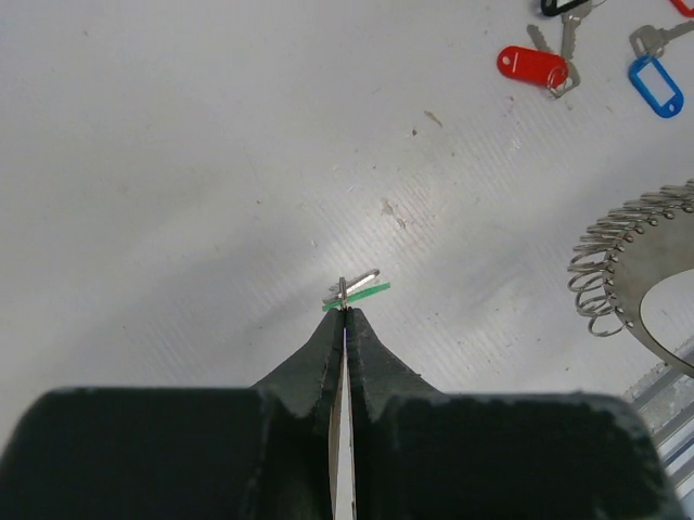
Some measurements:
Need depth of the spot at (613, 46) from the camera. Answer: 29.6cm.
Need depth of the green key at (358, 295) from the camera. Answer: 27.3cm.
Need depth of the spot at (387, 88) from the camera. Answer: 27.7cm.
